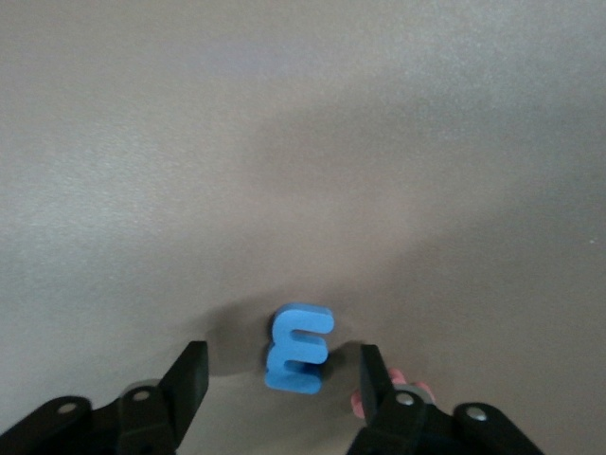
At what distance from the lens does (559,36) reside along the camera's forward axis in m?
0.135

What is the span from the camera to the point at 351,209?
0.480 feet

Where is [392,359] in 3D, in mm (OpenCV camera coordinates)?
(38, 56, 159)

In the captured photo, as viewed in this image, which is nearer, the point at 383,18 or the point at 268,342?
the point at 383,18

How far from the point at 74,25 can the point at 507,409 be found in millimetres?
236

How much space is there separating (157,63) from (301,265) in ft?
0.309

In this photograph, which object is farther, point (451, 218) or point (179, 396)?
point (451, 218)

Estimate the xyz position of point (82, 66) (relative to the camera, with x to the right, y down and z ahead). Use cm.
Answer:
(-8.3, -6.1, 13.5)

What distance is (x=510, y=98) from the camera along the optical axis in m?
0.139

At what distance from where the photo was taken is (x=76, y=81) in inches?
5.37

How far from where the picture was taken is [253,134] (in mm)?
141

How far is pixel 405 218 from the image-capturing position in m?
0.147

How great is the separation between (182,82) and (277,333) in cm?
10.4

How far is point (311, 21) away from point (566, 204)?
12.3 centimetres

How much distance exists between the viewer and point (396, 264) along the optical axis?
151mm

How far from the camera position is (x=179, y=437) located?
125 millimetres

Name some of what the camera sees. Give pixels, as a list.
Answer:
- pink-red letter [398,376]
